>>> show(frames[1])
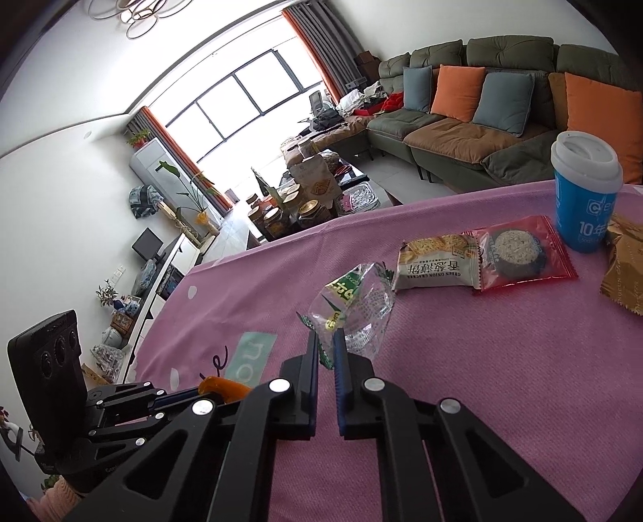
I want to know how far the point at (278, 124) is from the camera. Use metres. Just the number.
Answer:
3.88
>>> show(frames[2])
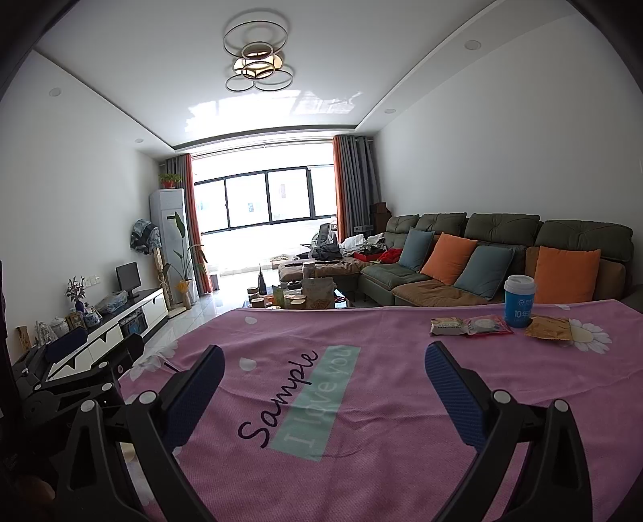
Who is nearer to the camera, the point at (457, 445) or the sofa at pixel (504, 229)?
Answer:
point at (457, 445)
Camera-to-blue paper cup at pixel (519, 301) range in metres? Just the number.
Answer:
0.28
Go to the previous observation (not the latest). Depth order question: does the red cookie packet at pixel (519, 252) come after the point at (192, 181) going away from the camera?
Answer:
Nope
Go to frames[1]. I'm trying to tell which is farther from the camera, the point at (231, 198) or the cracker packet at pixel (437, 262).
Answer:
point at (231, 198)
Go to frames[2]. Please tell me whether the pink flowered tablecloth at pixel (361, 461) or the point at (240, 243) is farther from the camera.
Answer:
point at (240, 243)
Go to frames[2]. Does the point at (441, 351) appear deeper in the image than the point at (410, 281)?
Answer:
Nope
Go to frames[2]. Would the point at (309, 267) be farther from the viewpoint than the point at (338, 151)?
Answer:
Nope
